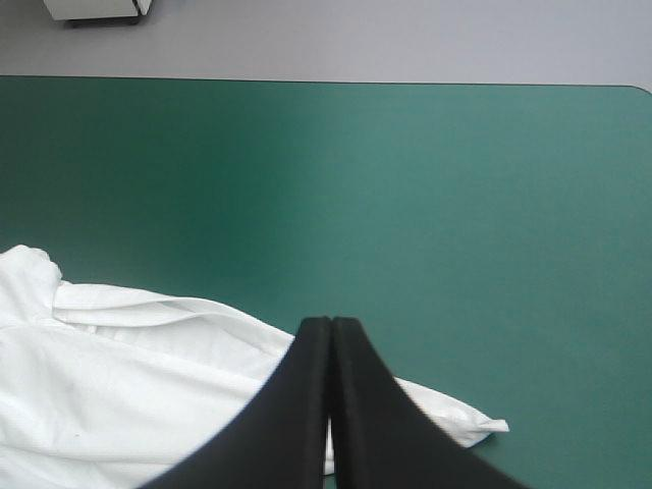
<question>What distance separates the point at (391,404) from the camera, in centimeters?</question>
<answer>Approximately 8.1 cm</answer>
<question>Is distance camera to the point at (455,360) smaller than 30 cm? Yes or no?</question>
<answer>No</answer>
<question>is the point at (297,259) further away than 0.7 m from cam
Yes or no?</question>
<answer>No</answer>
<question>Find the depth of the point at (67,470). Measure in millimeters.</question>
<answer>Approximately 408 mm</answer>
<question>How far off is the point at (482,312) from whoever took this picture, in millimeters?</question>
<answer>Approximately 467 mm</answer>
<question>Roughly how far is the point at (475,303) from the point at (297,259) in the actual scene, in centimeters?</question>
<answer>Approximately 17.7 cm</answer>
